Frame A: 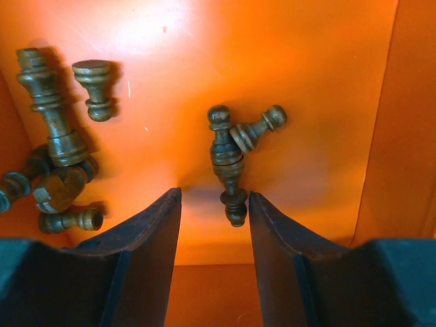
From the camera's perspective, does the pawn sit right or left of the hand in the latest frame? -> left
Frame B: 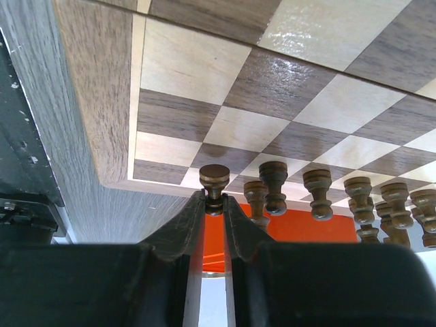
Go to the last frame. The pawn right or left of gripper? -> right
